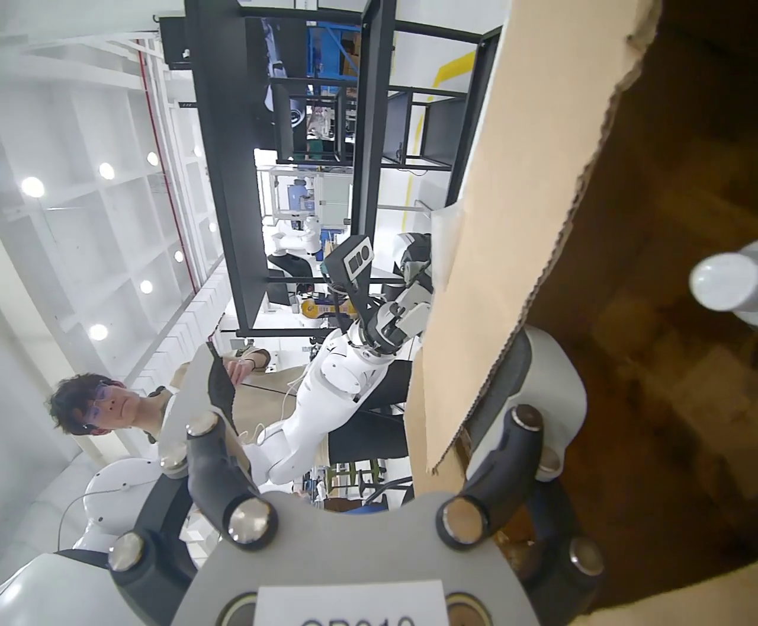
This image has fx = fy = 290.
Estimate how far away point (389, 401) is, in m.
0.93
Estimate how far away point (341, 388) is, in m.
0.44
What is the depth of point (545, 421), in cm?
7.4
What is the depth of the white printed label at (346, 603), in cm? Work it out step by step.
True span ≈ 3.2 cm
Endpoints: (256, 603), (445, 603)
Apparent span = 445 - 256 = 189 px
Distance = focal length · true span / apparent span = 290 · 3.2 / 189 = 4.9 cm
